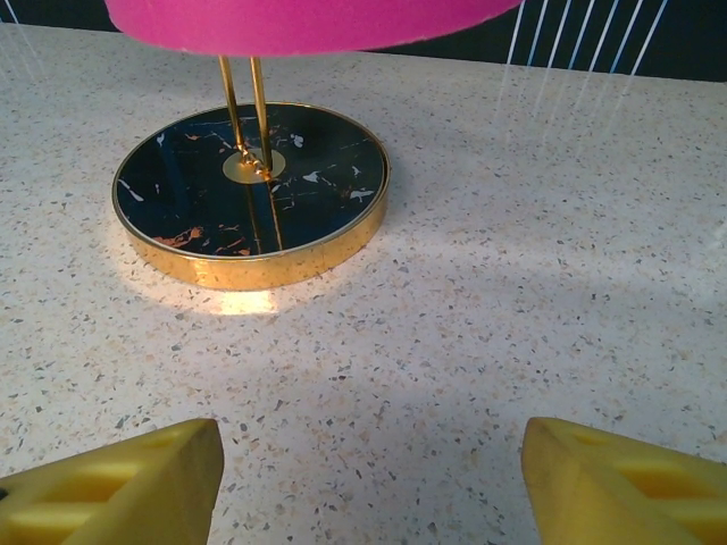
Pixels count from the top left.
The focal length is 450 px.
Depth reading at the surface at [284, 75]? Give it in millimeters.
384 millimeters
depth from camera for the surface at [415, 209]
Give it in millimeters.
263 millimeters
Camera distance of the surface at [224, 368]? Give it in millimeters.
188 millimeters
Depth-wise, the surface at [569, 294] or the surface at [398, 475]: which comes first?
the surface at [398, 475]
